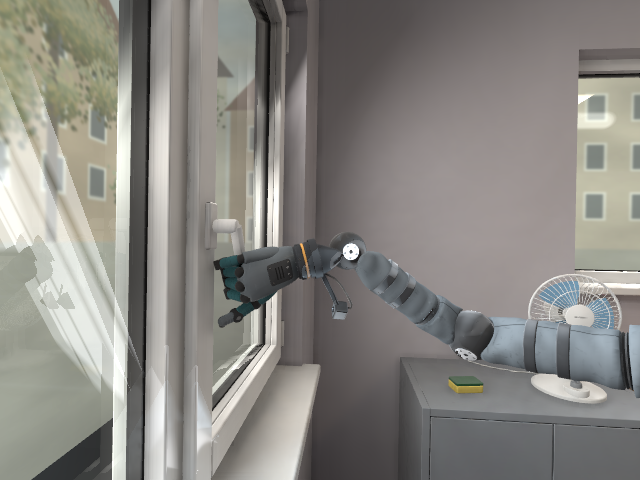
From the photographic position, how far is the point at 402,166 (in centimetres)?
147.6

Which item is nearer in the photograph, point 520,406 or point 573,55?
point 520,406

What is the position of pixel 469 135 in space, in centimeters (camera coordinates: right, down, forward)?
(63.2, -44.2, 145.3)

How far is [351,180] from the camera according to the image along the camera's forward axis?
149.5cm

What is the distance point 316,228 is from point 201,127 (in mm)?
1041

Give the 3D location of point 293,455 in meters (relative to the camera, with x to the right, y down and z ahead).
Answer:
(-0.051, 0.419, 0.667)

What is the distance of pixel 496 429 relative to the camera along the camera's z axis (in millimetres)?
1011

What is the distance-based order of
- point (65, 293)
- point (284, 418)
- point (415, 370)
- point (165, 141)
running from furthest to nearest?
1. point (65, 293)
2. point (415, 370)
3. point (284, 418)
4. point (165, 141)

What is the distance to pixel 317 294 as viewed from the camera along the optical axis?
150.8cm

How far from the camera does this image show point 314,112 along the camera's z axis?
1.388 m

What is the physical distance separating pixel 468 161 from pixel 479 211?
21.7 centimetres

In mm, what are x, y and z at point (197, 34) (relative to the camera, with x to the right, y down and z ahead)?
(-171, -287, 480)

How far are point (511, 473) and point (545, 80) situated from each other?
1461 mm

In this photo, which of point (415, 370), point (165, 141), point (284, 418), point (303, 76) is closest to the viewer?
point (165, 141)

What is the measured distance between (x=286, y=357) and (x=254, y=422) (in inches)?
14.02

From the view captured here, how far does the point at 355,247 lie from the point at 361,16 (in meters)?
1.370

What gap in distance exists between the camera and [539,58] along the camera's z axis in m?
1.429

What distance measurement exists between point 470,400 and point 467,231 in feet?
2.212

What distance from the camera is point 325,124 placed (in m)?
1.503

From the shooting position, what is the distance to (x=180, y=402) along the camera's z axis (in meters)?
0.483

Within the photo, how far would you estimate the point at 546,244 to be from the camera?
1.428 meters

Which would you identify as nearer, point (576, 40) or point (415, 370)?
point (415, 370)

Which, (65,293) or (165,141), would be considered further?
(65,293)
